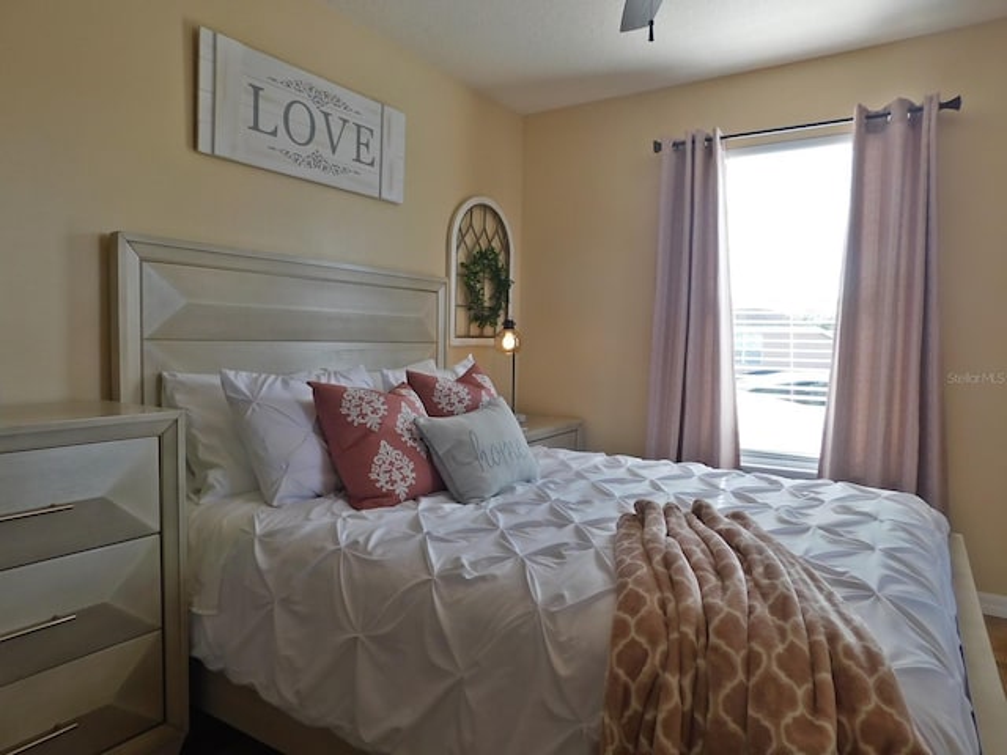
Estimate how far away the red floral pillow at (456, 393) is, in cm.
244.3
